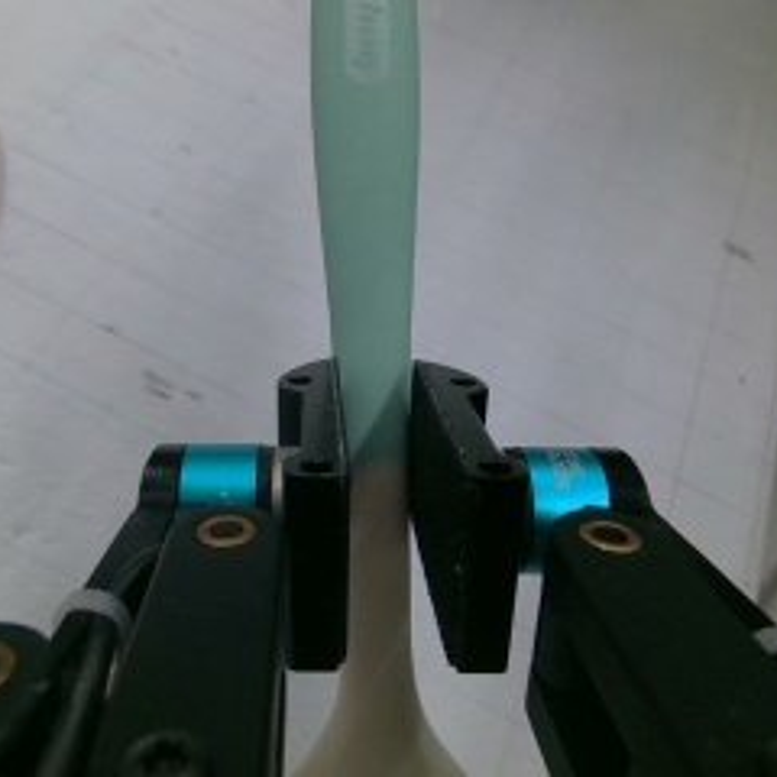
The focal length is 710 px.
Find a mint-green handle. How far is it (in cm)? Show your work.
Pixel: (357, 237)
Edge pixels: (322, 231), (412, 231)
Span in pixels = 412 - 322 = 90 px
Actual span ~ 1.2 cm
Distance = focal length * actual span / span in pixels = 710 * 1.2 / 90 = 9.5 cm
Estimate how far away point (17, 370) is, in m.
0.18
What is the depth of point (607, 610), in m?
0.06
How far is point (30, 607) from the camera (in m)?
0.15
